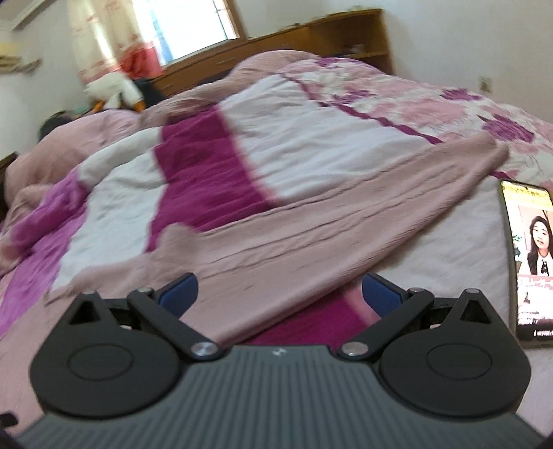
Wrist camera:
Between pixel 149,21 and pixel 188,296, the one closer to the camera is pixel 188,296.
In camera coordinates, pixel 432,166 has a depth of 242 millimeters.
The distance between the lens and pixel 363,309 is 157 millimeters.
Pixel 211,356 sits 53 millimeters from the camera.
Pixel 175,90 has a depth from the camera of 1929 millimeters.
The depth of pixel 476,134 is 232 millimeters.
